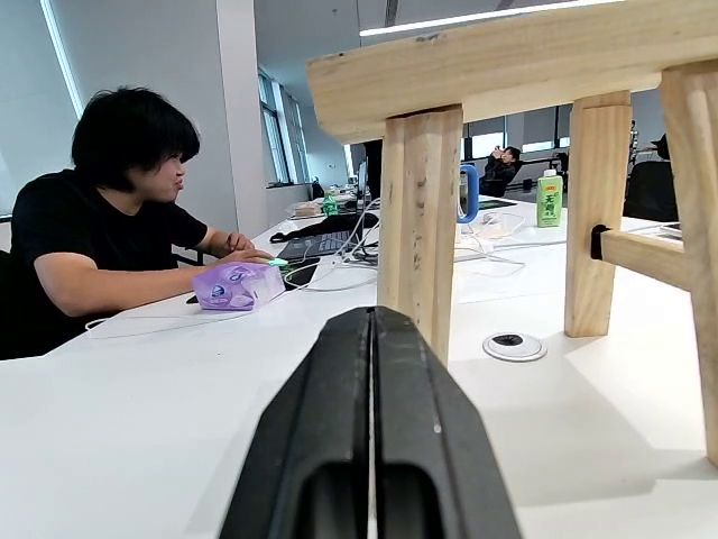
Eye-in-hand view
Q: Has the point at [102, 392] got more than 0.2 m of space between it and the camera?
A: Yes.
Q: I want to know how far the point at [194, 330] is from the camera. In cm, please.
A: The camera sees the point at [194, 330] at a depth of 51.3 cm.
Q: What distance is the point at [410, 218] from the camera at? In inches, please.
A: The point at [410, 218] has a depth from the camera of 6.9 in.
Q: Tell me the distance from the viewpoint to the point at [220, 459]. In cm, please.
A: The distance between the lens and the point at [220, 459] is 24.9 cm.
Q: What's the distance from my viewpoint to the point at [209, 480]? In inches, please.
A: The estimated depth of the point at [209, 480] from the camera is 9.1 in.
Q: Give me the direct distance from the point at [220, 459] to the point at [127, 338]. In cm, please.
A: Measured in 3D, the distance from the point at [220, 459] to the point at [127, 338] is 38.0 cm.
